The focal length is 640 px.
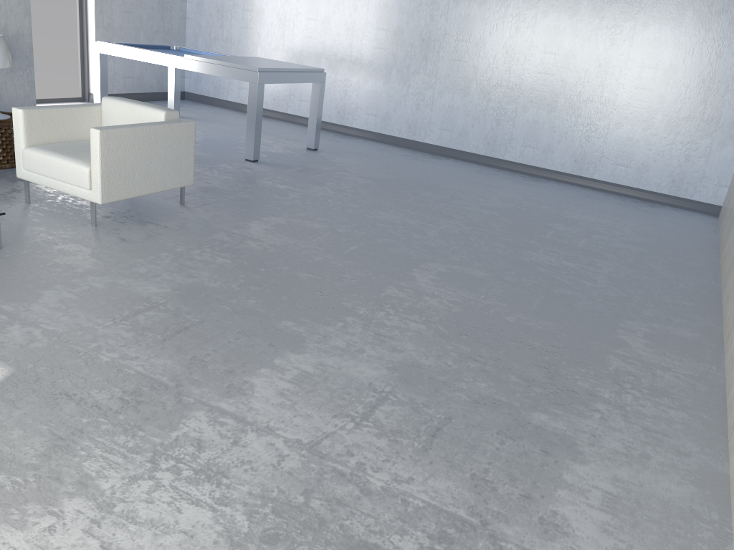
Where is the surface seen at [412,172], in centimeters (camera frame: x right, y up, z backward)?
(47, 106, -652)

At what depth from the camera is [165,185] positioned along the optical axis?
416 cm

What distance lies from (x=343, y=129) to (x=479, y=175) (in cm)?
215

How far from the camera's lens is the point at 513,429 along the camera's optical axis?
2392 millimetres

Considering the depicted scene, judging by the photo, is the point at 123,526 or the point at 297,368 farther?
the point at 297,368

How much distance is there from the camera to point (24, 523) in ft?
5.51

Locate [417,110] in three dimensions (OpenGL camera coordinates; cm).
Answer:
(60, 197, -761)

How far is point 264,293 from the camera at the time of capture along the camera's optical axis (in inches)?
128

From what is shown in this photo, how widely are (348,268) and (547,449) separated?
175 cm

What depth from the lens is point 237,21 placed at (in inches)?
332

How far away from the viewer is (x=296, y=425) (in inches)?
88.2

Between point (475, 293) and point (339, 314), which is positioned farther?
point (475, 293)

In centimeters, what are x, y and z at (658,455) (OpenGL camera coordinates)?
(108, -67, -236)

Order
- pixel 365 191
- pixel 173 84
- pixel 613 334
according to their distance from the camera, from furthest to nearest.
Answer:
pixel 173 84 > pixel 365 191 > pixel 613 334

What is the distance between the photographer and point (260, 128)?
5.93m

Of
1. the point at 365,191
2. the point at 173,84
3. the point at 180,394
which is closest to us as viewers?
the point at 180,394

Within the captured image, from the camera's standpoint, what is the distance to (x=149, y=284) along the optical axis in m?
3.17

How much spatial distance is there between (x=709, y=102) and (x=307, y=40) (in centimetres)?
466

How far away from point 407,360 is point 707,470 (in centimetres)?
121

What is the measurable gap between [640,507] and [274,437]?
1.22 metres

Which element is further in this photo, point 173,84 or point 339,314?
point 173,84

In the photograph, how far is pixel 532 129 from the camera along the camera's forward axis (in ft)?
23.1

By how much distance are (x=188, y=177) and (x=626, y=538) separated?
11.3 ft
